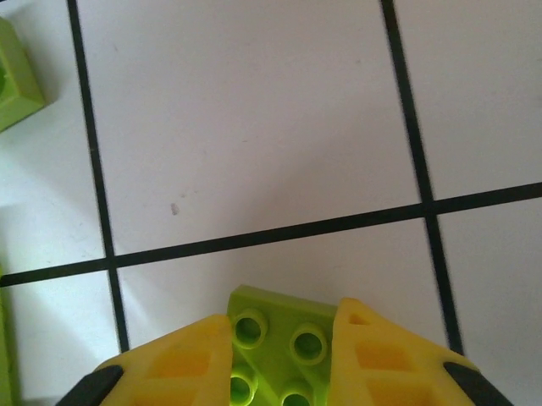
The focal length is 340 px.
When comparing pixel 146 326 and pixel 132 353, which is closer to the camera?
pixel 132 353

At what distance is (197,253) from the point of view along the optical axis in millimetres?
104

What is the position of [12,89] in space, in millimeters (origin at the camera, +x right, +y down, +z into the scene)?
(-78, -36, 100)

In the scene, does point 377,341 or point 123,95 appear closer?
point 377,341

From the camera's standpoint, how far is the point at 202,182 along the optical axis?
0.104 metres

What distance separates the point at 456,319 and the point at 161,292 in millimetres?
87

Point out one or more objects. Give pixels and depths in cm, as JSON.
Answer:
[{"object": "glossy lime brick", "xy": [279, 334], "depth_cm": 8.8}]

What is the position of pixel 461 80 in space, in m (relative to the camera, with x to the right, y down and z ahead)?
(0.053, -0.035, 0.092)

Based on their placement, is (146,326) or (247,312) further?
(146,326)

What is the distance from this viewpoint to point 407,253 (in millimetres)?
94

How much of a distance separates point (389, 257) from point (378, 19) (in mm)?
69

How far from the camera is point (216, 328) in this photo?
0.258 ft

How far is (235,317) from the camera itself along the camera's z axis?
3.32 inches

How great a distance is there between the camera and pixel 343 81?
98mm

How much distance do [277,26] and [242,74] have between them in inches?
0.70

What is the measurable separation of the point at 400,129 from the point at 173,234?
0.247 feet

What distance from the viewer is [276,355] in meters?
0.087

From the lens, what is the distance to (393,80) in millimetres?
95
